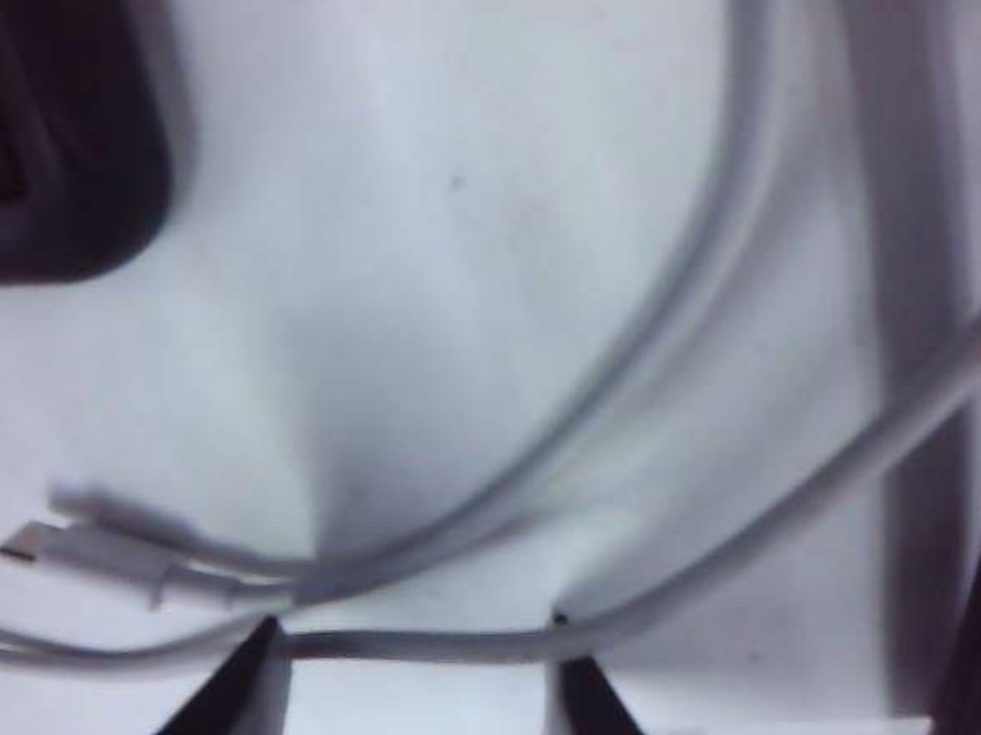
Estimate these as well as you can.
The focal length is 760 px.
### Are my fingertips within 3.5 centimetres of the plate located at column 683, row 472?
no plate in this image

### Where in the image can you see a small white plug?
column 86, row 548

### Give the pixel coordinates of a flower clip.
not in frame

